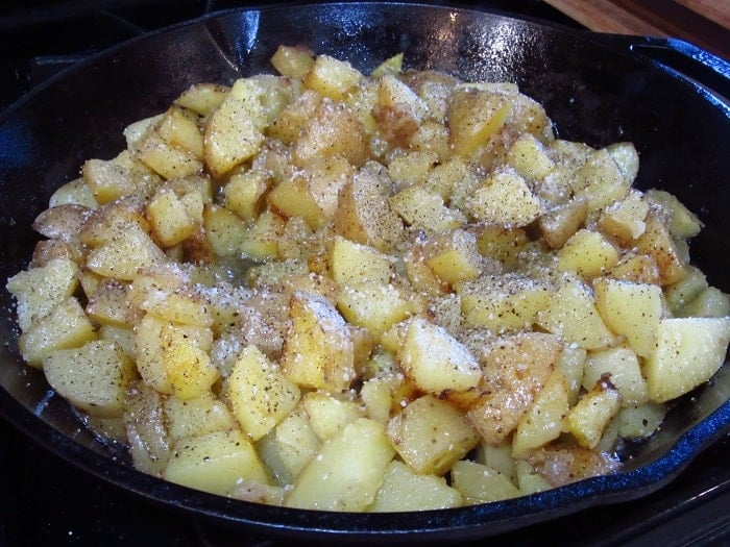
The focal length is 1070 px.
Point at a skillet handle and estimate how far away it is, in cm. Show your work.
Position in the image: (678, 58)
Edge pixels: (595, 33), (729, 78)
Apparent size = √((729 - 595)² + (78 - 33)²) = 141 px
Actual size ≈ 7.0 cm
Depth = focal length · actual size / apparent size = 1070 · 7.0 / 141 = 53.1 cm
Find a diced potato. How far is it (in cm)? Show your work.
Position in the image: (344, 470)
Edge pixels: (289, 506), (385, 434)
Apparent size = √((385 - 289)² + (506 - 434)²) = 120 px
Actual size ≈ 4.4 cm
Depth = focal length · actual size / apparent size = 1070 · 4.4 / 120 = 39.2 cm
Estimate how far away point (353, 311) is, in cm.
44.6
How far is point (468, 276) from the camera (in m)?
0.465
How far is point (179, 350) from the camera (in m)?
0.424
